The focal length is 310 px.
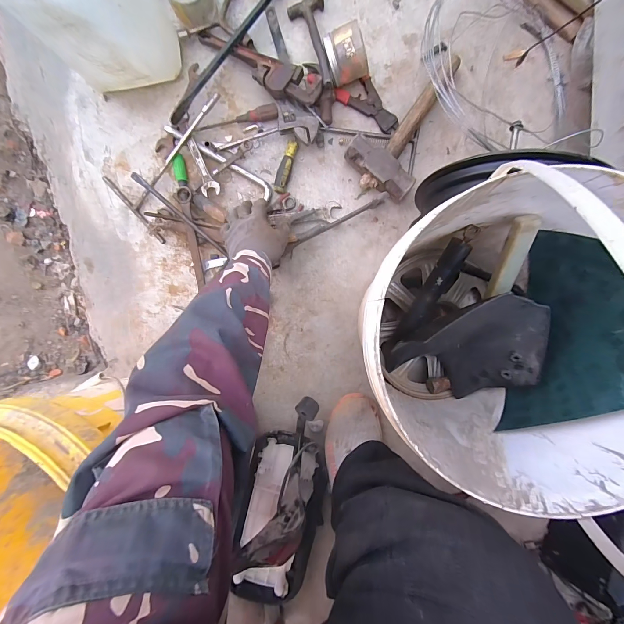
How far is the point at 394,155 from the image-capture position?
59.4 cm

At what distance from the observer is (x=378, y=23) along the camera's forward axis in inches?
23.99

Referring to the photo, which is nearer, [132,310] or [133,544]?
[133,544]

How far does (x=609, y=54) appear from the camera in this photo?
48.6 centimetres

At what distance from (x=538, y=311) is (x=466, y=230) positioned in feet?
0.448

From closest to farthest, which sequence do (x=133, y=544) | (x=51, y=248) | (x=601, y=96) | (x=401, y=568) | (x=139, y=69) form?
(x=133, y=544) < (x=401, y=568) < (x=601, y=96) < (x=139, y=69) < (x=51, y=248)

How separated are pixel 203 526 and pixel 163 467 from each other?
0.049 m

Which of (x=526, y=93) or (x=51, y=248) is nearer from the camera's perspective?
(x=526, y=93)

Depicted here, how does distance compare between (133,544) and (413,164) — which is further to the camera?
(413,164)

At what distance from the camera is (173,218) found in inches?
24.25

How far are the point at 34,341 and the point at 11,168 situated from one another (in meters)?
0.488

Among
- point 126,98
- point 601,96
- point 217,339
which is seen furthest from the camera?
point 126,98

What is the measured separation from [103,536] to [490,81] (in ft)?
2.849

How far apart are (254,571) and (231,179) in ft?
2.604

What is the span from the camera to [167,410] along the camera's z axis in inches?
9.78

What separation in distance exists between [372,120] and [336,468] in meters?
0.680

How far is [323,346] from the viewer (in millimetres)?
640

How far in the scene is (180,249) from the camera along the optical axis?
655mm

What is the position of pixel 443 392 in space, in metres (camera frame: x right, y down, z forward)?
(0.246, 0.151, 0.577)

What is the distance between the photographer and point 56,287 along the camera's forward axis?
879 mm

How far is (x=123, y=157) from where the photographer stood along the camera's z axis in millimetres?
644

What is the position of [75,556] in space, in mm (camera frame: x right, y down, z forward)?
(-121, 125, 157)

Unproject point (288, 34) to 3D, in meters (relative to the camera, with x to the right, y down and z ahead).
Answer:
(-0.046, -0.551, 0.612)
